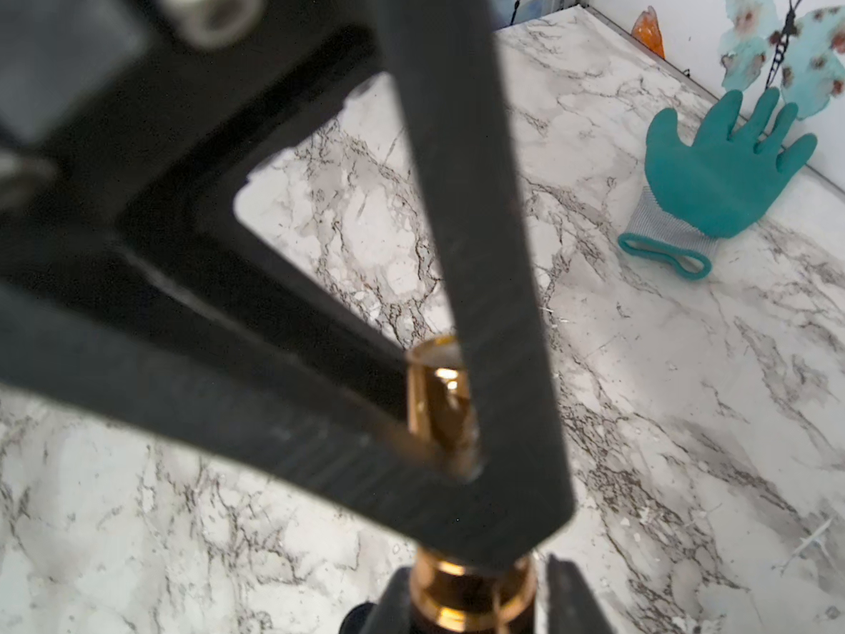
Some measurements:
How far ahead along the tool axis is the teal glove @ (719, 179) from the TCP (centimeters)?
Approximately 33 cm

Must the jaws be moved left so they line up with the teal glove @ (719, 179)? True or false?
False

